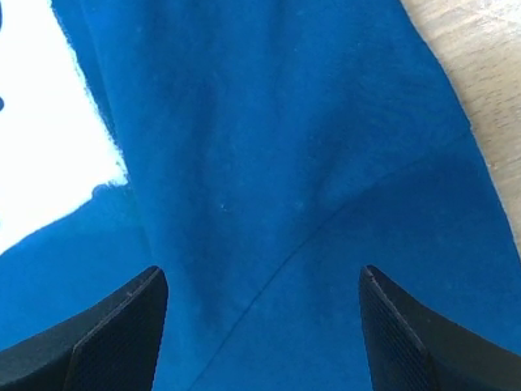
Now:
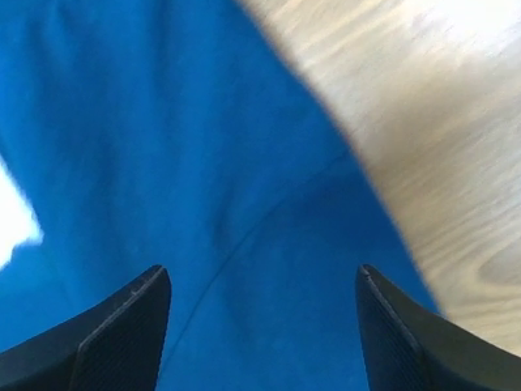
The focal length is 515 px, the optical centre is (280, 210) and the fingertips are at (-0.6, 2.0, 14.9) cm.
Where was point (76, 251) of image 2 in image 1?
[160, 201]
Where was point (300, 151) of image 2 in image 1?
[416, 124]
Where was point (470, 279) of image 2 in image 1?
out of view
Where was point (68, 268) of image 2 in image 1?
[150, 217]
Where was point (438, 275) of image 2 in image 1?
out of view
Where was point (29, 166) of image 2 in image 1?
[123, 109]
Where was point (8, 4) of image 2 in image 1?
out of view
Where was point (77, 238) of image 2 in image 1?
[163, 187]
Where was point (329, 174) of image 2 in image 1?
[445, 153]
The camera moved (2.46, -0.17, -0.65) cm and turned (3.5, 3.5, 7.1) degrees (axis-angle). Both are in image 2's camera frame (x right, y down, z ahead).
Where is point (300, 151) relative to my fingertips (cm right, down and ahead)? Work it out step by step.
In image 1: (416, 124)
Lens distortion: small
Corrected for the turn = (416, 124) rotated by (-3.5, -3.5, -7.1) degrees = (372, 143)
Disparity in x = 372 - 300 = 72 px
Pixels from centre = 372 - 280 = 92 px
Depth = (focal length × move right - pixels from centre × move ahead) / disparity = (515 × 2.46 - 92 × (-0.65)) / 72 = (1266.9 - (-59.8)) / 72 = 1326.7 / 72 = 18.4 cm
Right of the camera = (x - centre x) × depth / focal length = (300 - 280) × 18.4 / 515 = 0.7 cm
Down from the camera = (y - centre y) × depth / focal length = (151 - 210) × 18.4 / 515 = -2.1 cm
From the fingertips = (right, down, depth) - fingertips = (0.7, -2.1, 18.4) - (-0.6, 2.0, 14.9) = (1.3, -4.1, 3.5) cm
Between the fingers? no
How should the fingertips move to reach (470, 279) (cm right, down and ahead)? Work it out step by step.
In image 1: out of view, so can't triangulate
Estimated depth ≈ 17.9 cm
Right of the camera = (x - centre x) × depth / focal length = (470 - 280) × 17.9 / 515 = 6.6 cm
Down from the camera = (y - centre y) × depth / focal length = (279 - 210) × 17.9 / 515 = 2.4 cm
From the fingertips = (right, down, depth) - fingertips = (6.6, 2.4, 17.9) - (-0.6, 2.0, 14.9) = (7.2, 0.4, 3.0) cm
Between the fingers? no
